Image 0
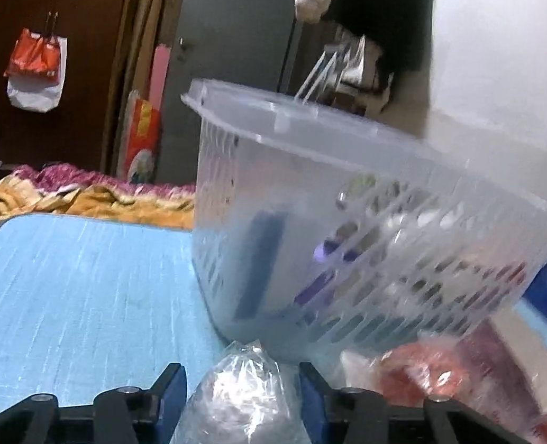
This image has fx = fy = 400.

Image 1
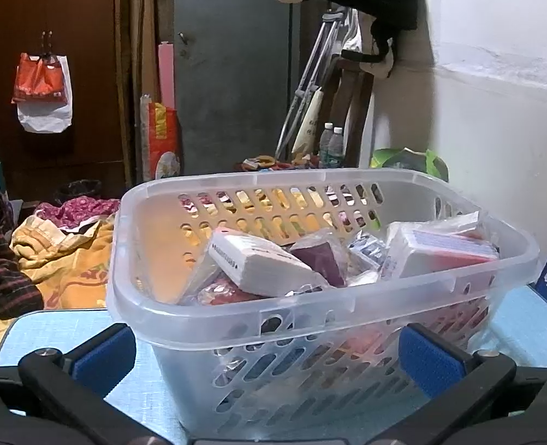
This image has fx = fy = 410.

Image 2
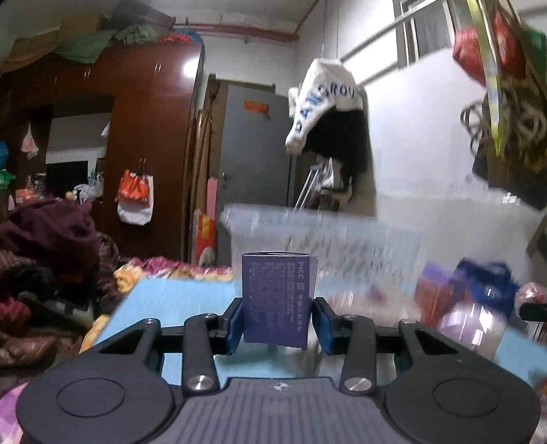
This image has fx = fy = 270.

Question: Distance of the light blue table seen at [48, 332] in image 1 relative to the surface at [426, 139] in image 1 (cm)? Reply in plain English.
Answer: The distance is about 122.9 centimetres.

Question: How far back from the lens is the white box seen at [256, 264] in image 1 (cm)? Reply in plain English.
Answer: I'd say 24.5 centimetres.

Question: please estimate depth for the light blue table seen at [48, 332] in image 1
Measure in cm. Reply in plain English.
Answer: Around 33.0 centimetres.

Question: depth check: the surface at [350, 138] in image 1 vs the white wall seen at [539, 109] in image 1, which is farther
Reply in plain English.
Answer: The surface at [350, 138] in image 1, it's more distant.

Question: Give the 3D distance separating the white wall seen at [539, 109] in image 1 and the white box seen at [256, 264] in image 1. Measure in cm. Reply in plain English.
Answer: approx 87.4 centimetres

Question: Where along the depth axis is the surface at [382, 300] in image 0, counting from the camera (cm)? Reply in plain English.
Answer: It's 21.1 centimetres away.

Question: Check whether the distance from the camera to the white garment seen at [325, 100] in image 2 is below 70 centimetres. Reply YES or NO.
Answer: NO.

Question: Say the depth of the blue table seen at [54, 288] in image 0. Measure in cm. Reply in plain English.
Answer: About 21.3 centimetres from the camera.

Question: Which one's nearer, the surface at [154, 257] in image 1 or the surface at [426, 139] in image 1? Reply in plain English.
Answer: The surface at [154, 257] in image 1 is nearer.

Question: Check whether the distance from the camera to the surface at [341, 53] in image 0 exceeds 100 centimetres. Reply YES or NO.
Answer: YES.

